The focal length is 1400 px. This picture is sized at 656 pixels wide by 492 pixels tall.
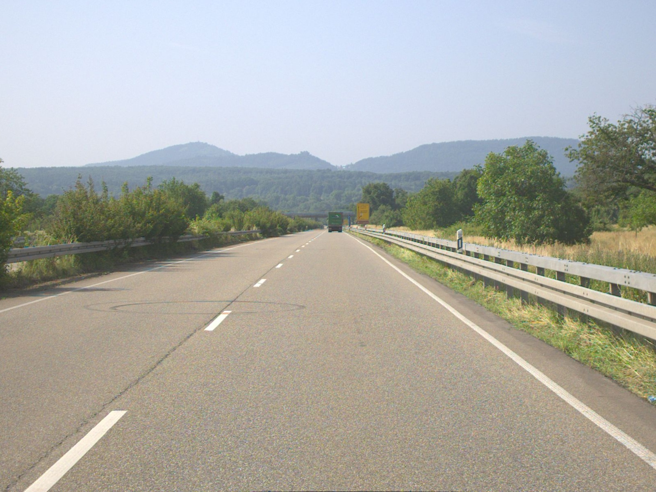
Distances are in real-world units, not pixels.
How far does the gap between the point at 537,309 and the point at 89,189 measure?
2177cm

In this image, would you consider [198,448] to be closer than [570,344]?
Yes

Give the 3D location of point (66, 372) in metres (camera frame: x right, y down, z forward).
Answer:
(-2.58, 1.24, 13.91)

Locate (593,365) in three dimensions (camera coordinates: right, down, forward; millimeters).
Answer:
(2765, 1245, 14626)

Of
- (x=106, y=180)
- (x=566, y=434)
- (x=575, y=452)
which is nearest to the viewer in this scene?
(x=575, y=452)

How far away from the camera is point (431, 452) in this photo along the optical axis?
30.5ft

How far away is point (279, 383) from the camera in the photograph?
13.1 m

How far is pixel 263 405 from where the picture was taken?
11.5 meters

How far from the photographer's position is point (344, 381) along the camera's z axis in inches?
521

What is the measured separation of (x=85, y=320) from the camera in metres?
20.8

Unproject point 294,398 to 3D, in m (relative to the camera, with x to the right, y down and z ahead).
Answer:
(-0.29, 1.30, 12.01)

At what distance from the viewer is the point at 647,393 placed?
502 inches

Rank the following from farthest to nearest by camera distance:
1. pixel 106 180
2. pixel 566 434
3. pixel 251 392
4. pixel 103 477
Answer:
pixel 106 180, pixel 251 392, pixel 566 434, pixel 103 477

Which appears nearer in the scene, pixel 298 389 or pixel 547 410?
pixel 547 410

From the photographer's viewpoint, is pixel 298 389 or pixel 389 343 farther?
pixel 389 343

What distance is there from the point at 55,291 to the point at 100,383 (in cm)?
1589

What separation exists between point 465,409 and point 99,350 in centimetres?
609

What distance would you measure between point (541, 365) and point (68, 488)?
759 centimetres

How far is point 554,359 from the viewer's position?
15.1 metres

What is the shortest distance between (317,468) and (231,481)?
0.70m

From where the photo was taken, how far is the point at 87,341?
682 inches

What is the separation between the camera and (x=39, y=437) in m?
9.90

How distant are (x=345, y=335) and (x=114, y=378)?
17.1ft
